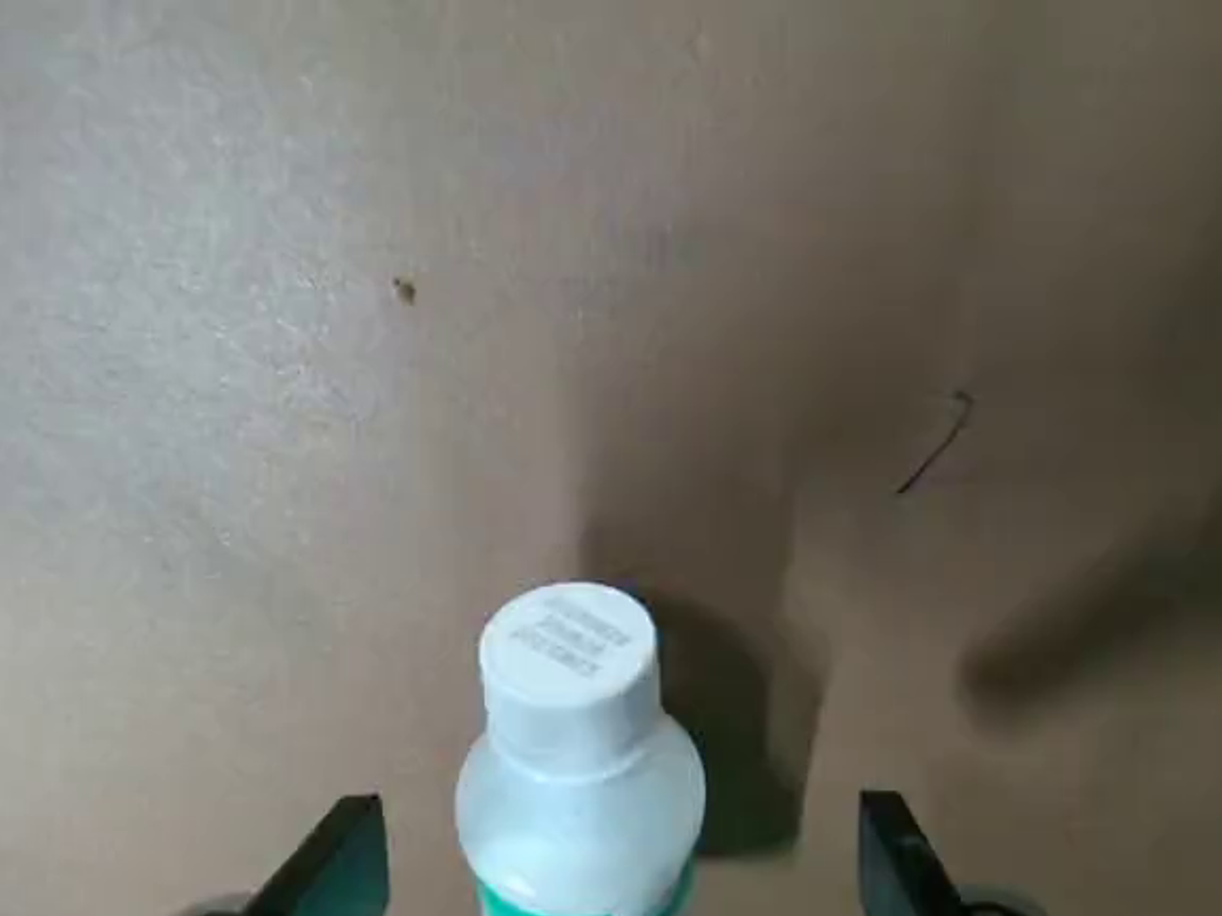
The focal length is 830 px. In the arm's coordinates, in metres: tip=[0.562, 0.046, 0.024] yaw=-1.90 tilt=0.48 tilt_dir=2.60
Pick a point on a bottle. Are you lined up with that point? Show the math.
Bottle: pixel (576, 832)
Where the gripper would land: (629, 801)
Offset right in the image ≈ -0.005 m
Offset up in the image ≈ 0.013 m, ignoring height (the point only appears below the landing spot because of the viewpoint)
Image right, in the arm's axes = (cos(yaw), sin(yaw)) = (cos(-1.90), sin(-1.90)) = (-0.323, -0.946)
Image up, in the arm's axes = (-sin(yaw), cos(yaw)) = (0.946, -0.323)
Move = offset right × image right + offset up × image up = -0.005 × (-0.323, -0.946) + 0.013 × (0.946, -0.323) = (0.014, 0.001) m
Goal = tip + move = (0.562, 0.046) + (0.014, 0.001) = (0.576, 0.047) m
Distance to move = √(0.014² + 0.001²) = 0.014 m
Lined up (within 0.02 m)? 0.014 < 0.02, so yes
